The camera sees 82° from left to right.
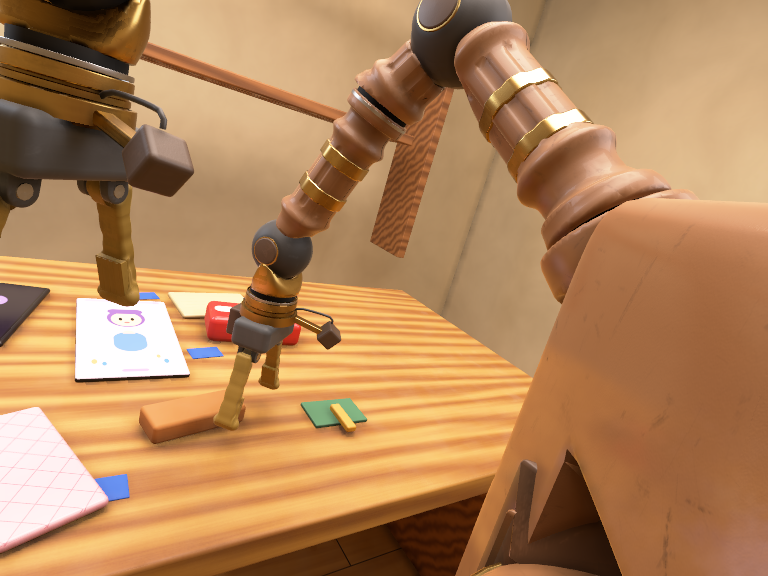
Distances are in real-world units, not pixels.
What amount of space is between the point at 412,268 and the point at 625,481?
9.398 feet

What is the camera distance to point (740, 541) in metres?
0.067

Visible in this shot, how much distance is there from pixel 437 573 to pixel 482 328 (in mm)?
1871

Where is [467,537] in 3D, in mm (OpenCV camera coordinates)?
(218, 650, 1147)

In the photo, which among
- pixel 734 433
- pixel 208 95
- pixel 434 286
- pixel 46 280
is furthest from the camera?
pixel 434 286

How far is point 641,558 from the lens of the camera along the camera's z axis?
0.089 m

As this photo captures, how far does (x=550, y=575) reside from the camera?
14.1 centimetres

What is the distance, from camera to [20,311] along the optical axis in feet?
2.277

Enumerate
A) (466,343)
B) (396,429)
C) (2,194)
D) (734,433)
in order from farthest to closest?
(466,343) > (396,429) > (2,194) > (734,433)

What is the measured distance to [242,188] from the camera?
2.173m

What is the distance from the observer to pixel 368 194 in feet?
8.415

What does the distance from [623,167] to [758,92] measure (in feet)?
7.235

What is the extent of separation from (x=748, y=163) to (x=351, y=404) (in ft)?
6.803

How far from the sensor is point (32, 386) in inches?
21.91

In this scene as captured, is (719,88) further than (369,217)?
No

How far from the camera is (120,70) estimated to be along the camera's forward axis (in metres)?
0.245

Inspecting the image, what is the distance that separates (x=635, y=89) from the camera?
2.245 metres

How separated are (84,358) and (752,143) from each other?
7.933ft

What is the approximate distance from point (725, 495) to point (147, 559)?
46.3 cm

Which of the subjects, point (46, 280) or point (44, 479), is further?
point (46, 280)

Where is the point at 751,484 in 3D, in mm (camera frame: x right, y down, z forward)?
(57, 30, 68)

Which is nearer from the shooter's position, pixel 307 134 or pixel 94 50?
pixel 94 50

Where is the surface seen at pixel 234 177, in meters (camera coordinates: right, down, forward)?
(-0.725, -0.536, 2.133)
